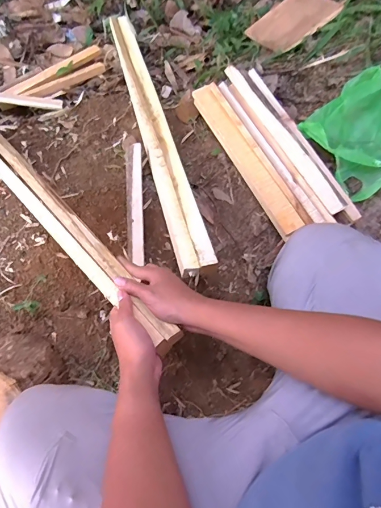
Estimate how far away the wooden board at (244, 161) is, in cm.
76.3
